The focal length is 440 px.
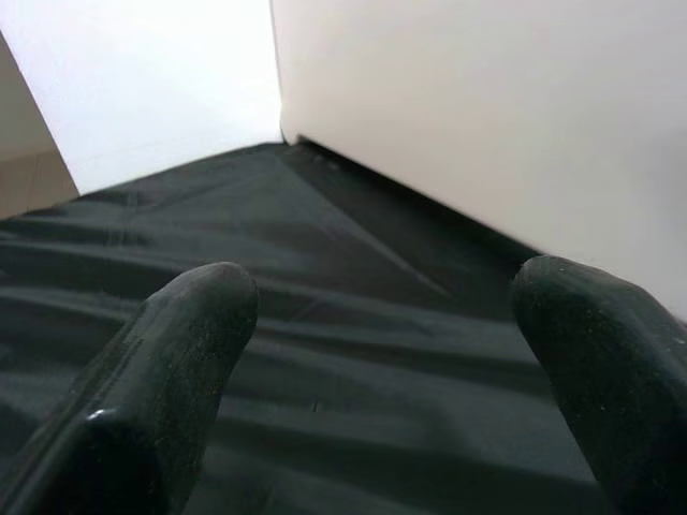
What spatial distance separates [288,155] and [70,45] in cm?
23.0

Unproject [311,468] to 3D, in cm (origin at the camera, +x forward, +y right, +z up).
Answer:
(16.7, -1.5, -8.3)

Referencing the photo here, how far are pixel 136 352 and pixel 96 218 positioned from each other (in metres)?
0.386

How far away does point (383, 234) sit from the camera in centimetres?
32.4

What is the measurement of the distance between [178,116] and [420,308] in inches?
14.70

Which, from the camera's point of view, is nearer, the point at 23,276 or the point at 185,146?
the point at 23,276

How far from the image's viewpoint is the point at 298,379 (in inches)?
8.14

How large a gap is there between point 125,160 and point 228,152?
11.1 centimetres

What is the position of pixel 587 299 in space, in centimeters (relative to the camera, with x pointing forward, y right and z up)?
(7.4, 4.0, -0.8)

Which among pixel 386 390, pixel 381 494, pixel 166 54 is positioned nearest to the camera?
pixel 381 494

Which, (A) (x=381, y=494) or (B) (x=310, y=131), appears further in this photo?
(B) (x=310, y=131)

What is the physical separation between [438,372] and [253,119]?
413 millimetres

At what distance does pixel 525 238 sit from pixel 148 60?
1.347 ft

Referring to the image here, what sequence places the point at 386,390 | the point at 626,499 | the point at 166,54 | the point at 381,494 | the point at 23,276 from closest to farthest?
the point at 626,499 < the point at 381,494 < the point at 386,390 < the point at 23,276 < the point at 166,54

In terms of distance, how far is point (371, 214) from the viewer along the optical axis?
0.354 meters

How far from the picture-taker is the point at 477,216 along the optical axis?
0.971 ft

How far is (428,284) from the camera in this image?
0.874ft

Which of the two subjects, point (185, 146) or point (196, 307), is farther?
point (185, 146)

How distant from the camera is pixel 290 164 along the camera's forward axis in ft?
1.516

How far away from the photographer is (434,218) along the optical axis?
338mm

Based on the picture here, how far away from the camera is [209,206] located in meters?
0.391

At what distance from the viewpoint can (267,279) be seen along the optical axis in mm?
283

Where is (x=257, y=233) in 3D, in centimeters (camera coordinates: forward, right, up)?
(34.0, -7.4, 1.6)
